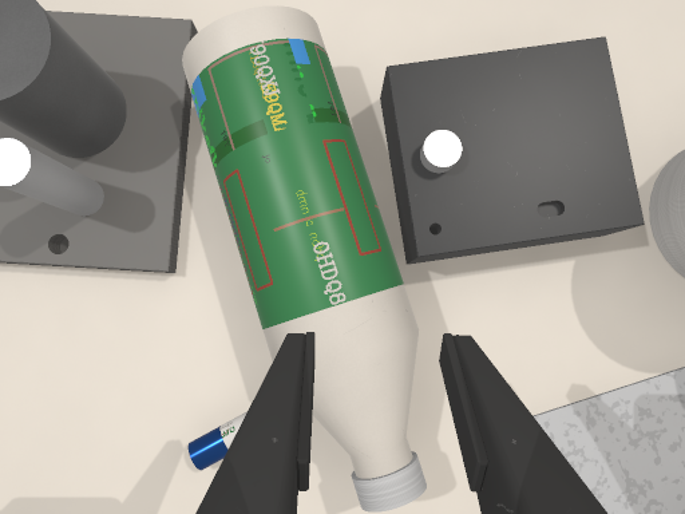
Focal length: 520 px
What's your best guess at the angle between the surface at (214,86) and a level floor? 36 degrees.
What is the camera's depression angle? 84 degrees.
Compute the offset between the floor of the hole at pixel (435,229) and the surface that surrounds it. 1 centimetre.
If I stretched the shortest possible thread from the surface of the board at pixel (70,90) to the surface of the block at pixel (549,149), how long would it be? 10 centimetres.
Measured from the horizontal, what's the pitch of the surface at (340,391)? 30 degrees.
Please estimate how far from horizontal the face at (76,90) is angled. 90 degrees.
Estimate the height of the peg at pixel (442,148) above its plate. 1 centimetre.
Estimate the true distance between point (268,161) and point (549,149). 13 centimetres.
